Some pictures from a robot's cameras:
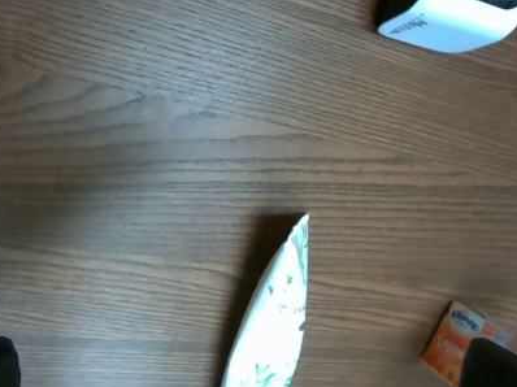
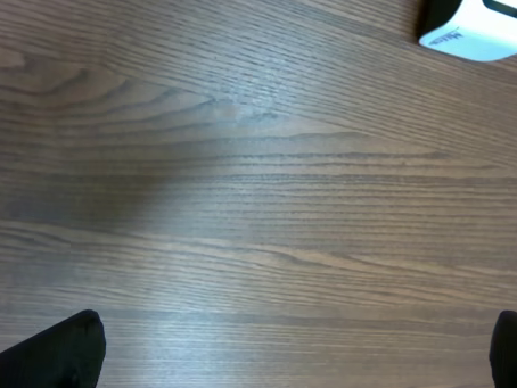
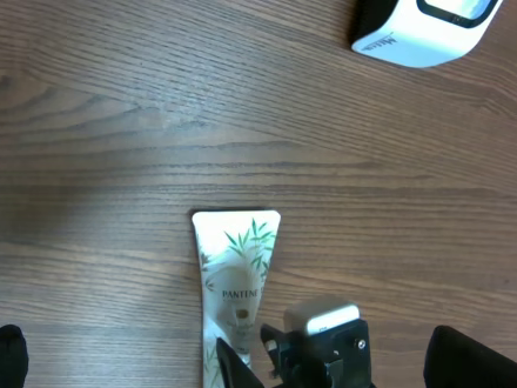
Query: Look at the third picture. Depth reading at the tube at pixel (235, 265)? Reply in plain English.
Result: The tube at pixel (235, 265) sits about 13.6 in away.
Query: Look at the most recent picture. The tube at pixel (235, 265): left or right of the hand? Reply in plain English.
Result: Should be right.
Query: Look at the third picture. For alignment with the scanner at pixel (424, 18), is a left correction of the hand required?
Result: nope
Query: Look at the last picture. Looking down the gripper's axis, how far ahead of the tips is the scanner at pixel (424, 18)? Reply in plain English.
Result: Roughly 9.6 in ahead of the tips.
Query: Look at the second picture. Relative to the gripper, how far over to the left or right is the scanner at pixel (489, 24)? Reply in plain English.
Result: I'd say 6.1 in right.
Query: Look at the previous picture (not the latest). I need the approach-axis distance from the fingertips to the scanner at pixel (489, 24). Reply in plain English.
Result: About 9.8 in.
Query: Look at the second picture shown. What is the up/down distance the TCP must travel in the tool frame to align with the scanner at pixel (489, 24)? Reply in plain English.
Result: It's 2.8 in up.
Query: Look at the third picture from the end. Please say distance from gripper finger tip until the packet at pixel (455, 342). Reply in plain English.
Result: I'd put it at 16.4 in.
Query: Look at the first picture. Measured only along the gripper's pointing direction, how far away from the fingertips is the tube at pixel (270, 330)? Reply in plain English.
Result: About 7.1 in.
